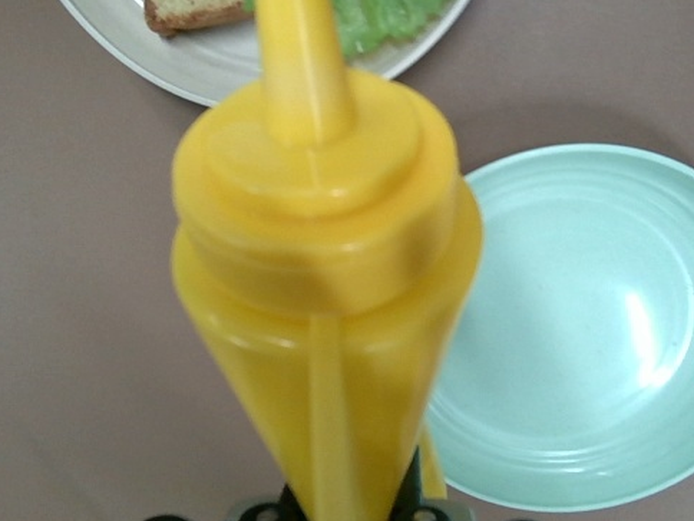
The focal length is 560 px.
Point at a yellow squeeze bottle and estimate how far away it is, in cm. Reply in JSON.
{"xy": [327, 247], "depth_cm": 7.2}
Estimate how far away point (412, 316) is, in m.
0.08
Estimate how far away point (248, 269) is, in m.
0.07
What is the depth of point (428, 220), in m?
0.07
